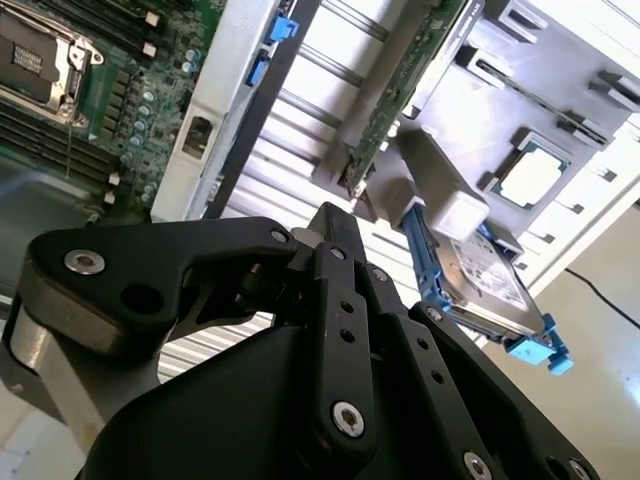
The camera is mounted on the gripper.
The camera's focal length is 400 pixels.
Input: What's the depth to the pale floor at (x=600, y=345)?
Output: 1.72 metres.
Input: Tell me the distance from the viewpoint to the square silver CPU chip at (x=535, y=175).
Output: 0.35 metres.
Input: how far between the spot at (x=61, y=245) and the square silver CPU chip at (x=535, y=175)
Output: 0.37 metres.
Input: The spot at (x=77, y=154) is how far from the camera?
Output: 0.34 metres.
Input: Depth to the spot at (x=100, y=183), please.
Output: 0.35 metres.
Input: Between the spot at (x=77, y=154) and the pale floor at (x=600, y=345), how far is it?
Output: 2.07 metres.
